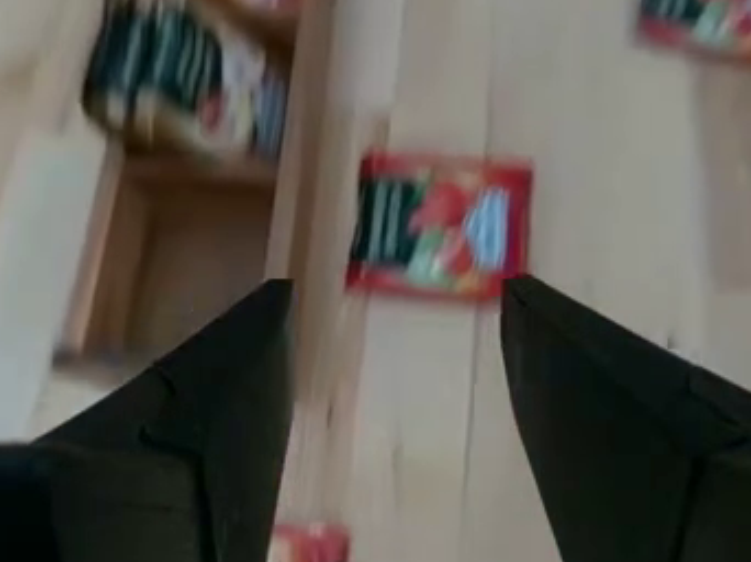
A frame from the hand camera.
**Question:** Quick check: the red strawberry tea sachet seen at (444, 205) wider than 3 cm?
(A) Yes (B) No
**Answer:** (A) Yes

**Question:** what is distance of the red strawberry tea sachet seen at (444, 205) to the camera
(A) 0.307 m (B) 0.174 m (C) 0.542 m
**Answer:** (A) 0.307 m

